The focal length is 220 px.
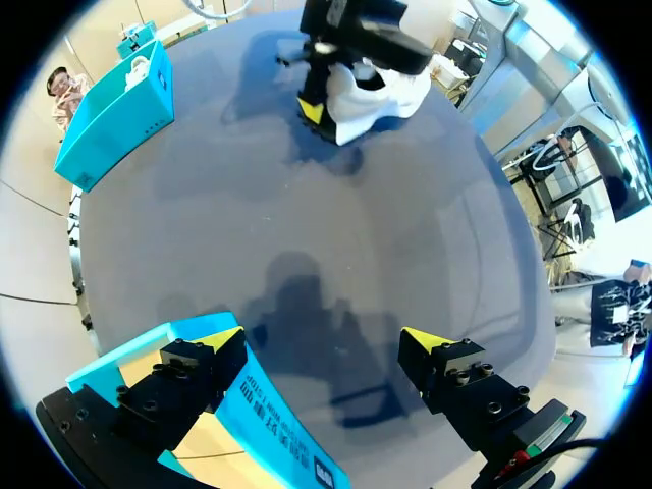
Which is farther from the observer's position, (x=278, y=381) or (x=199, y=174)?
(x=199, y=174)

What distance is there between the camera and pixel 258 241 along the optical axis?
11.18 inches

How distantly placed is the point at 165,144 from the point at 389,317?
1.663 ft

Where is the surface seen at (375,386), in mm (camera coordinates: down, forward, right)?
(197, 258, 74)

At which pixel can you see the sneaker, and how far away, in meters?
(381, 97), 0.214 meters

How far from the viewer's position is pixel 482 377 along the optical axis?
5.5 cm

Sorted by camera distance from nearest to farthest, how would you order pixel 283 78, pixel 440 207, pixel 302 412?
pixel 302 412, pixel 440 207, pixel 283 78

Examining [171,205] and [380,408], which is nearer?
[380,408]

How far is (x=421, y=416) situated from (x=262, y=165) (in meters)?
0.486

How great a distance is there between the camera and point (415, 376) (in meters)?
0.087

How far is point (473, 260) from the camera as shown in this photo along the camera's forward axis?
31.1 centimetres

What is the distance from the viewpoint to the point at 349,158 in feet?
1.061

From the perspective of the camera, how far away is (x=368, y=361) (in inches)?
10.45

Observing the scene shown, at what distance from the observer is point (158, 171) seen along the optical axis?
291 millimetres

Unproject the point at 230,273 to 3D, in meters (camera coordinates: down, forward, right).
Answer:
(0.033, 0.272, -0.127)

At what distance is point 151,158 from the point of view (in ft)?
0.966

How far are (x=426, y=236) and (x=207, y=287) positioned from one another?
332 mm

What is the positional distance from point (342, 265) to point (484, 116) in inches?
31.66
